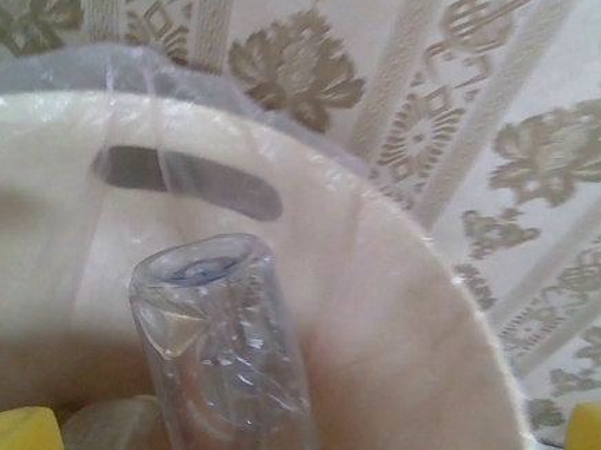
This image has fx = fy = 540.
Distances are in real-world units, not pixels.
Input: How far is the spot at (171, 349) to the spot at (482, 258)?
Output: Roughly 22.9 cm in a straight line.
Input: Range to the spot at (171, 349)?
Output: Around 18.7 cm.
Input: Is the spot at (198, 263) nearer to the point the photo was taken from than the spot at (11, 38)?
Output: yes
Input: What is the depth value of the spot at (331, 146)?
Output: 29.8 cm, roughly.
Input: Is the spot at (51, 230) nearer the camera than the spot at (482, 258) is?
Output: yes
Input: How much is the distance from the spot at (339, 43) to the spot at (331, 146)?
Output: That's roughly 6.1 cm.
Input: How far does the spot at (339, 43) lie from the point of view of this shot?
Output: It's roughly 25.3 cm from the lens.
Input: Distance, the spot at (51, 230) to the spot at (198, 263)?
Output: 11.0 cm or so.
